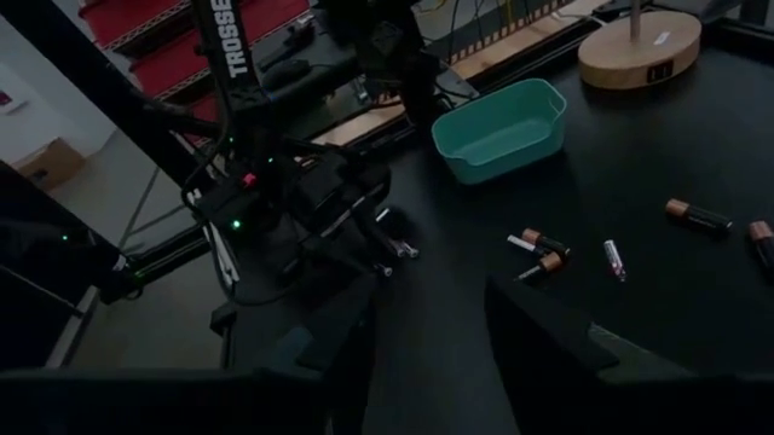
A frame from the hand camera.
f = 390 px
Question: Along the gripper's forward direction, how far do the fingertips have left to the copper-topped battery at column 714, row 222? Measure in millimetres. Answer in JSON.
Answer: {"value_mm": 218}

Question: For alignment with the copper-topped battery at column 714, row 222, is a rightward move of the end effector required? Answer in JSON.
Answer: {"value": true}

